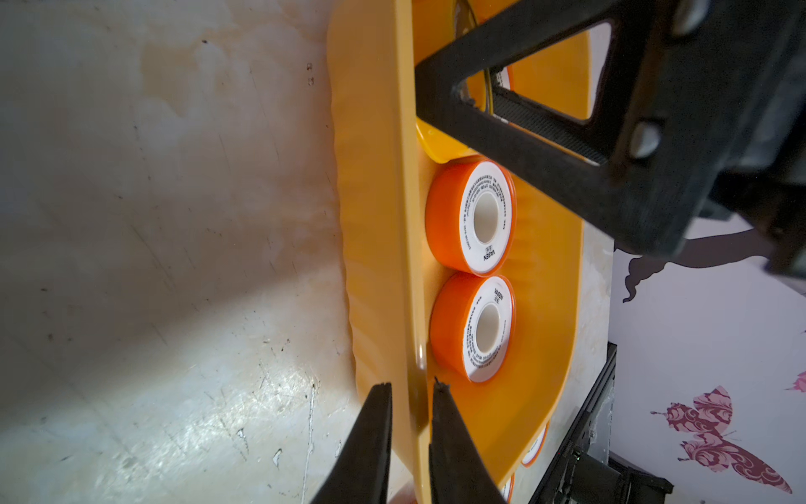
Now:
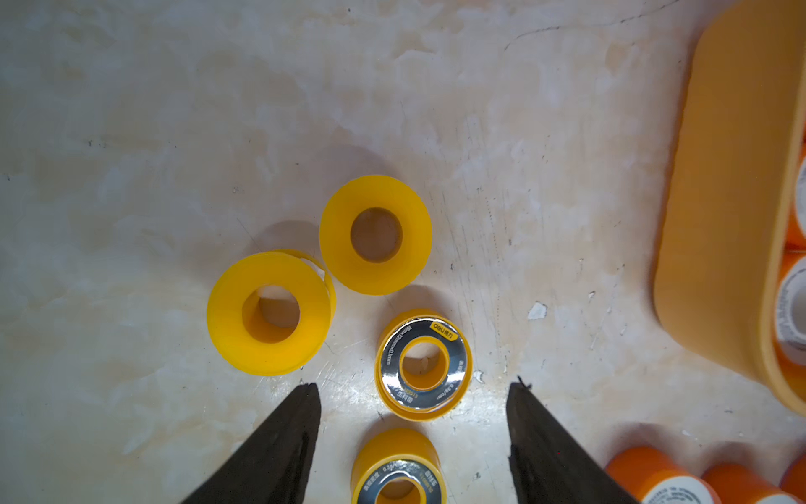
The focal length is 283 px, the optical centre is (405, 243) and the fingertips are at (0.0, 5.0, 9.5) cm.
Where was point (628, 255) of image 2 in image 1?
[316, 369]
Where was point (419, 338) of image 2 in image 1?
out of view
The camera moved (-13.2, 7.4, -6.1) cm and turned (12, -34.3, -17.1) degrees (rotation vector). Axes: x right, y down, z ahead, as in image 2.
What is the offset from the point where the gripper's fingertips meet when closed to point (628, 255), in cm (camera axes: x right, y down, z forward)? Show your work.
Same point in image 1: (316, 369)
Lens distortion: small
With the camera's turn undone = (316, 369) rotated by (-12, 34.3, 17.1) degrees = (442, 432)
Parallax in x = 442 − 628 = -186 px
Pixels from centre = 442 − 405 = 37 px
Depth = (focal length × move right − pixels from centre × move ahead) / parallax = (283 × (-13.2) − 37 × (-6.1)) / (-186) = (-3735.6 − (-225.7)) / (-186) = -3509.9 / (-186) = 18.9 cm
Right of the camera = (x − centre x) × depth / focal length = (628 − 405) × 18.9 / 283 = 14.9 cm
Down from the camera = (y − centre y) × depth / focal length = (255 − 243) × 18.9 / 283 = 0.8 cm
From the fingertips = (right, down, depth) − fingertips = (14.9, 0.8, 18.9) − (0.0, 5.0, 9.5) = (14.9, -4.2, 9.4) cm
Is that point where the fingertips would close? no
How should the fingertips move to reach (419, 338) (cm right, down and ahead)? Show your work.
Same point in image 1: out of view, so can't triangulate
Depth by eye ≈ 15.5 cm
Right of the camera ≈ 0.8 cm
Down from the camera ≈ 4.9 cm
From the fingertips = (right, down, depth) − fingertips = (0.8, 4.9, 15.5) − (0.0, 5.0, 9.5) = (0.8, -0.1, 6.0) cm
Is that point where the fingertips would close? no
